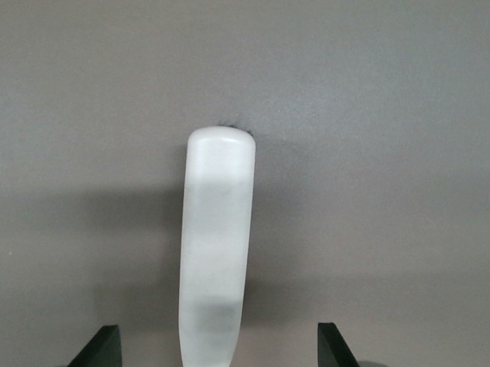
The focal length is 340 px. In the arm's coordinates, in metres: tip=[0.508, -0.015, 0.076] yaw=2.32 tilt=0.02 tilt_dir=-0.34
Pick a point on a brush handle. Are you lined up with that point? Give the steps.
Brush handle: pixel (220, 151)
Going straight down, the gripper lands at: (222, 307)
Offset right in the image ≈ 0.000 m
Offset up in the image ≈ 0.087 m
Image right, in the arm's axes = (cos(yaw), sin(yaw)) = (cos(2.32), sin(2.32)) = (-0.681, 0.732)
Image up, in the arm's axes = (-sin(yaw), cos(yaw)) = (-0.732, -0.681)
Move = offset right * image right + offset up * image up = 0.000 * (-0.681, 0.732) + 0.087 * (-0.732, -0.681) = (-0.064, -0.059) m
New position = tip + move = (0.508, -0.015) + (-0.064, -0.059) = (0.444, -0.074) m
Distance to move = sqrt((-0.064)^2 + (-0.059)^2) = 0.087 m
Lined up (within 0.02 m)? 0.087 >= 0.02, so no
